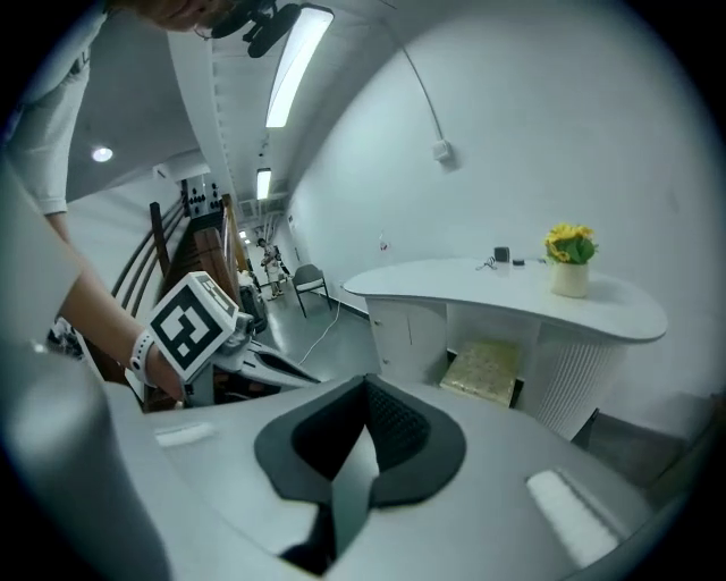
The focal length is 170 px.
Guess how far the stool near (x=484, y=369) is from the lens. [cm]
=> About 53.9 centimeters.
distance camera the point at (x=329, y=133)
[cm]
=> About 147.1 centimeters.
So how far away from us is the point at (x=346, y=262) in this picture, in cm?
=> About 209.9 centimeters.
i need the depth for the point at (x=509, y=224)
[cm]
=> About 61.5 centimeters.
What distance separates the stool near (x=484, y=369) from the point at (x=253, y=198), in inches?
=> About 182.7 inches.
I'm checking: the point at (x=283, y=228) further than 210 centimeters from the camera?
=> Yep.
